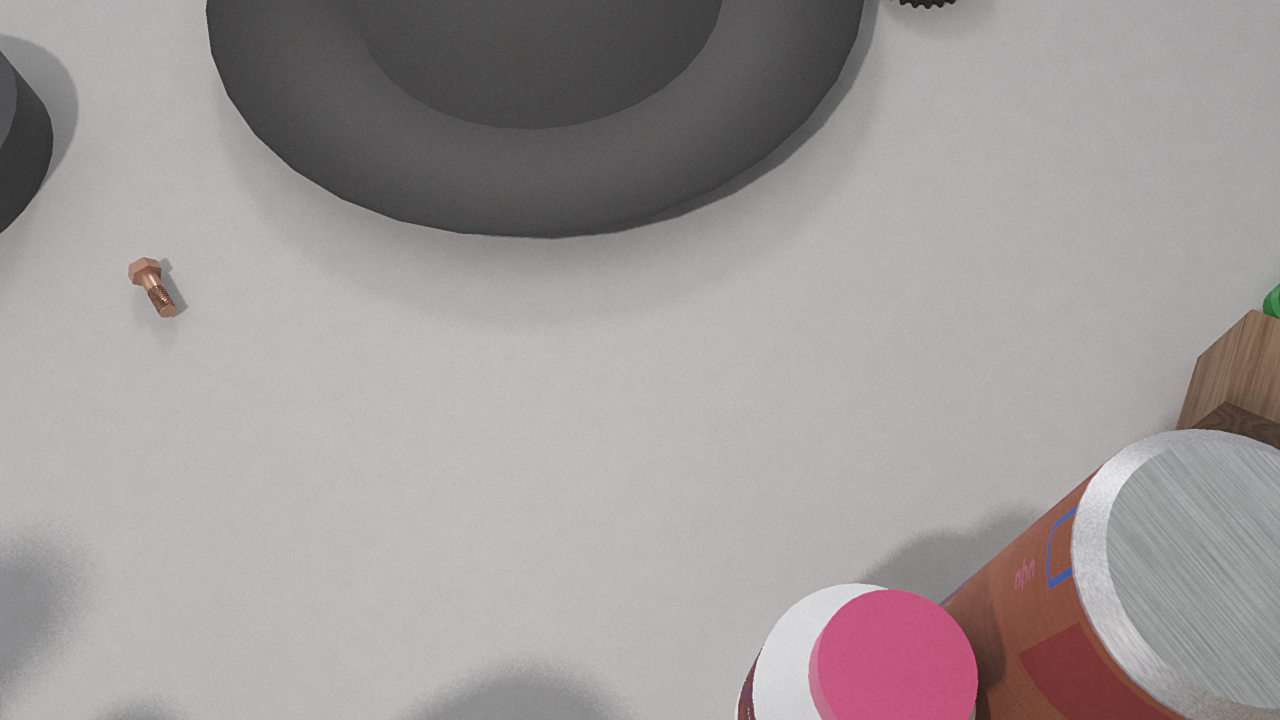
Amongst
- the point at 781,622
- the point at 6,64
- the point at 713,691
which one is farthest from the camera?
the point at 6,64

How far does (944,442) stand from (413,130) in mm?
217

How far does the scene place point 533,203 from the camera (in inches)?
13.63

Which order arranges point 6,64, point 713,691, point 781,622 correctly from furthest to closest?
point 6,64, point 713,691, point 781,622

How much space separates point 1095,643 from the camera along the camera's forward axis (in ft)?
0.553

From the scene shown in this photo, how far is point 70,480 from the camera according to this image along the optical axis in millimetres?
319

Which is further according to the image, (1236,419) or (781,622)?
(1236,419)

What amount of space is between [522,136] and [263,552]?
0.171 meters

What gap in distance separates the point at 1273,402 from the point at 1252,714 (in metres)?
0.161

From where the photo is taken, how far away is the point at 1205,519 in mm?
170

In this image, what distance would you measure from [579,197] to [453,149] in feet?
0.173

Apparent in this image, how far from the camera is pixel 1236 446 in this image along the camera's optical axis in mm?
176

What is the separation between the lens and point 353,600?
11.85 inches

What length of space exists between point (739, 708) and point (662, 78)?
232 mm

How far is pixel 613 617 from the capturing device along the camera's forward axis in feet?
0.976

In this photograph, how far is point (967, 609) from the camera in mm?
234

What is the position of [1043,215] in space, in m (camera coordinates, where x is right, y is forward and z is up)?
(0.144, 0.356, 0.052)

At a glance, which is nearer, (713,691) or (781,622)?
(781,622)

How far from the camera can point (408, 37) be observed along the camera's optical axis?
393mm

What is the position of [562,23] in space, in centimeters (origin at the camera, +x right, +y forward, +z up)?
(-3.1, 39.5, 13.3)

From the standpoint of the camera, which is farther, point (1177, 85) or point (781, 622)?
point (1177, 85)

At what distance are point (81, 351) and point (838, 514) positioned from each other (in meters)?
0.258

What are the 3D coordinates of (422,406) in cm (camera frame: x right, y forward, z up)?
(-7.2, 32.8, -1.5)
